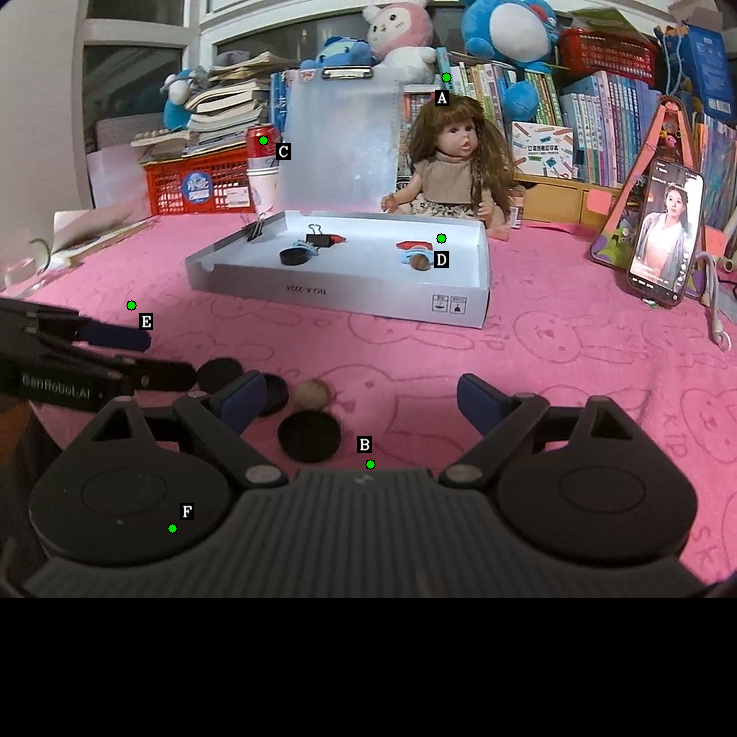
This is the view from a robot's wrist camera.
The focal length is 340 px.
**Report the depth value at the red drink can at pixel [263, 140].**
56.7 centimeters.

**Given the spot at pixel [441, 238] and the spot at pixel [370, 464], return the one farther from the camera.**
The spot at pixel [441, 238].

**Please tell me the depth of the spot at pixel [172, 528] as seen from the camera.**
3.7 centimeters.

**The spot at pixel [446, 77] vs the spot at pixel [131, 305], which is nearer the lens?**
The spot at pixel [131, 305].

